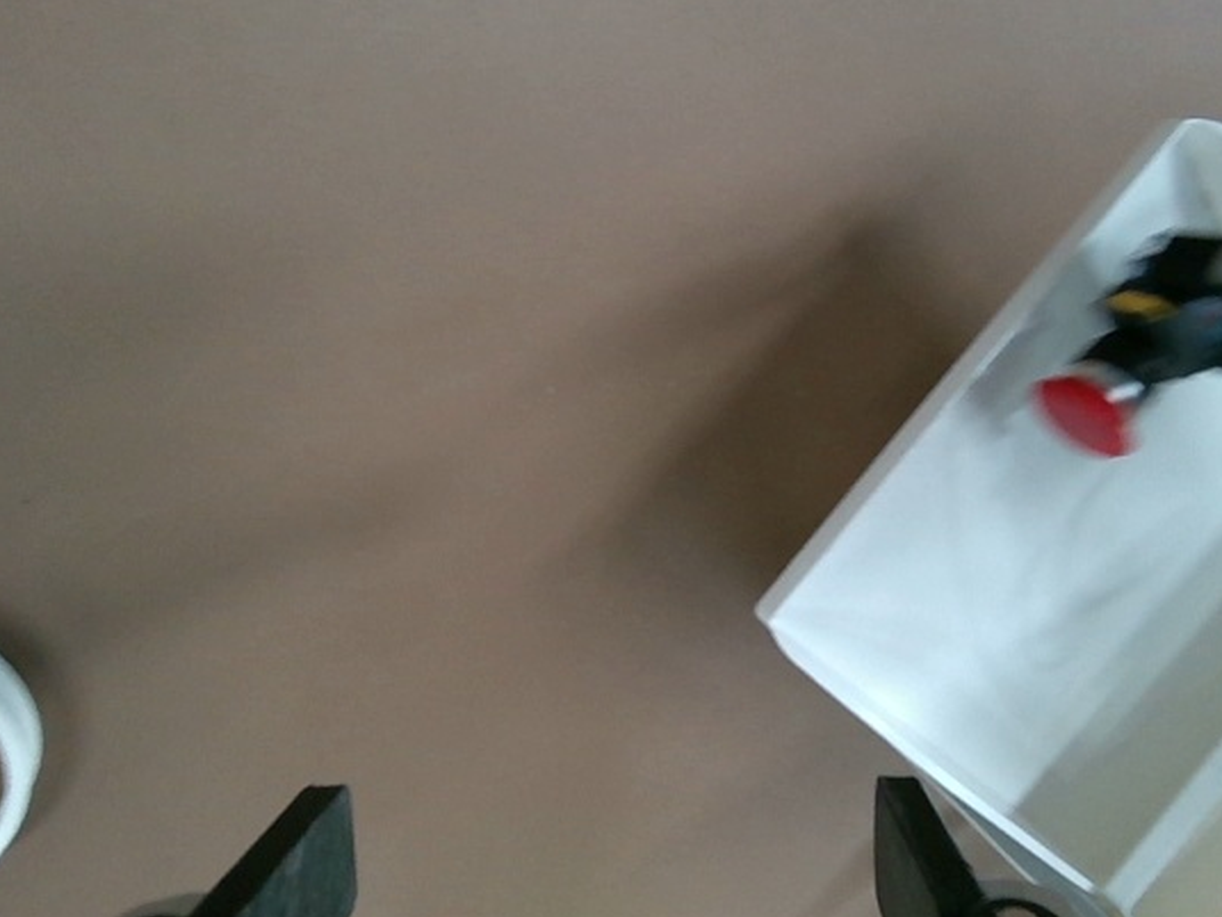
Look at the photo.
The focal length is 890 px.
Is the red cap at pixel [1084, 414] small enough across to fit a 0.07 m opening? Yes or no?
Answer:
Yes.
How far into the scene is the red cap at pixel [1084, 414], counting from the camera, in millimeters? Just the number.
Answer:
345
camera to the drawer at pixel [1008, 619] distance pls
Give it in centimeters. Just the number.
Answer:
40.8
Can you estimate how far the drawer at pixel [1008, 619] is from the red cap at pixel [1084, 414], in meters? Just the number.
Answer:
0.111
